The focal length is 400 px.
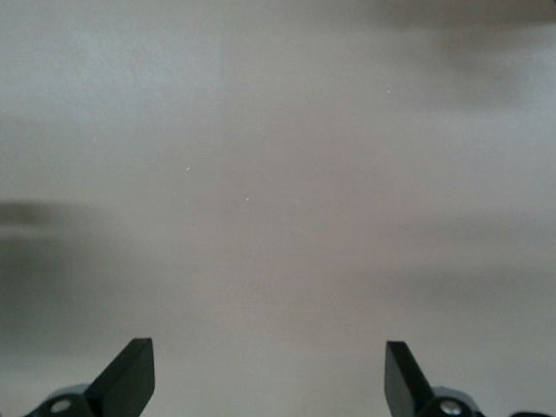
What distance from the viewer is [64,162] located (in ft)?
1.80

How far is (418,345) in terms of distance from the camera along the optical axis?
22.18 inches

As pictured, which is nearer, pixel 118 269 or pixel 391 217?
pixel 391 217

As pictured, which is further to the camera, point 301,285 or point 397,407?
point 301,285

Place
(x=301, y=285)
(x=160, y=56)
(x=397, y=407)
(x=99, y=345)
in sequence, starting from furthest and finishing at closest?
(x=99, y=345), (x=301, y=285), (x=160, y=56), (x=397, y=407)

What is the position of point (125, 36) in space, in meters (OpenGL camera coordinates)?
(-0.193, 0.219, -0.508)

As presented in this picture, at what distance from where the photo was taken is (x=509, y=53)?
1.561 ft

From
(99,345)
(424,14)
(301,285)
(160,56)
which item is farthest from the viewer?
(99,345)

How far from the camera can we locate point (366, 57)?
49.0 cm

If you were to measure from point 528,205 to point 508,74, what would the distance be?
17.4 cm

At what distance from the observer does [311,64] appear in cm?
49.8

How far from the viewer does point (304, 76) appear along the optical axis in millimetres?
501

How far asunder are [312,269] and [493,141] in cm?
29.5

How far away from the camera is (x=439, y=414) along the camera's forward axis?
0.327ft

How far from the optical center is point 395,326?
1.839 feet

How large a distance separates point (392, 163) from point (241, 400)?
0.42 meters

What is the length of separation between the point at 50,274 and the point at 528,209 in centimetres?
67.8

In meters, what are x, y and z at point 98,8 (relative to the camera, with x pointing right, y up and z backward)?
(-0.225, 0.251, -0.504)

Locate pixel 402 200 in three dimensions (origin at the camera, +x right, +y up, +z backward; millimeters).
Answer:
(168, 11, -523)

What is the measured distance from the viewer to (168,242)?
1.841 ft

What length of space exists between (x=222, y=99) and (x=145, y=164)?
0.451 feet

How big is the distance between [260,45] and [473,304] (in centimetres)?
45.8
